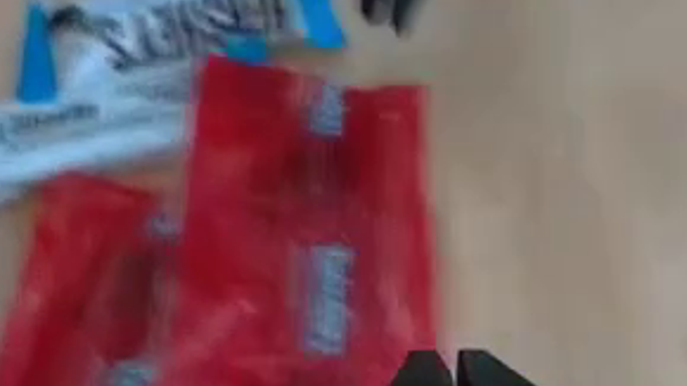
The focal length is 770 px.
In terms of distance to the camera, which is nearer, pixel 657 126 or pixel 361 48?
pixel 657 126

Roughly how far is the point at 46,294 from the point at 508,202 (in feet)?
0.358

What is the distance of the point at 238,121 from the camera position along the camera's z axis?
0.195 meters

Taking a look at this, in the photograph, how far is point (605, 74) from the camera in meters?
0.212

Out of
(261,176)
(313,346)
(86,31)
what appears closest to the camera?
(313,346)

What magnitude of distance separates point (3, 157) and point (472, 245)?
0.377 feet

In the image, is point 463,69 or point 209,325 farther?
point 463,69

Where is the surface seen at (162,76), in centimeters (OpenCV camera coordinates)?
(-4.6, -2.9, 20.6)

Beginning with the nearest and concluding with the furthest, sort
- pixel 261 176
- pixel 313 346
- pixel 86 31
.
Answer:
1. pixel 313 346
2. pixel 261 176
3. pixel 86 31

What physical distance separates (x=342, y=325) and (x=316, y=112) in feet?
0.195

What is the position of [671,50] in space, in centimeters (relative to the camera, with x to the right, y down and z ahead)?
(9.2, -4.0, 21.5)

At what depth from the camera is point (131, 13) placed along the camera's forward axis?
21.1cm

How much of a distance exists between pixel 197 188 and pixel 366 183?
4.0 cm

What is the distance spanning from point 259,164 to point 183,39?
4.6 centimetres

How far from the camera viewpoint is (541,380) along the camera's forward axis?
16.1cm

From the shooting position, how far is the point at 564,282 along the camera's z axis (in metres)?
0.174

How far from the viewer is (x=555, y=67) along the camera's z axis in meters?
0.215

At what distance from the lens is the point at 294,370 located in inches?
6.30

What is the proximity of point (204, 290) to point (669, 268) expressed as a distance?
10.6 centimetres

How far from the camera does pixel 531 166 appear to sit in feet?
0.639

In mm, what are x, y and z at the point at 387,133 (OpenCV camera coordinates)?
(11, -15, 198)

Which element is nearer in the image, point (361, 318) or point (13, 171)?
point (361, 318)

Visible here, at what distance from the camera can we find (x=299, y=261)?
0.572 ft
